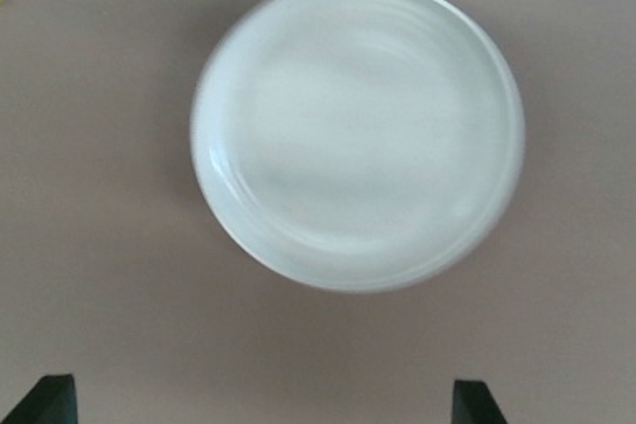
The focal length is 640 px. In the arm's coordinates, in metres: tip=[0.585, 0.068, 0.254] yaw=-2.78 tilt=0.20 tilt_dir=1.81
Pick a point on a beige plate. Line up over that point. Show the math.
Beige plate: at (356, 134)
Going straight down, the gripper lands at: (300, 132)
Gap right in the image ≈ 0.036 m
Gap up in the image ≈ -0.002 m
Image right, in the arm's axes = (cos(yaw), sin(yaw)) = (cos(-2.78), sin(-2.78)) = (-0.935, -0.354)
Image up, in the arm's axes = (-sin(yaw), cos(yaw)) = (0.354, -0.935)
Move = gap right × image right + gap up × image up = 0.036 × (-0.935, -0.354) + (-0.002) × (0.354, -0.935) = (-0.034, -0.011) m
Target = tip + move = (0.585, 0.068) + (-0.034, -0.011) = (0.551, 0.057) m
Distance to move = √((-0.034)² + (-0.011)²) = 0.036 m
Lined up to begin with (within 0.02 m)? 0.036 ≥ 0.02, so no
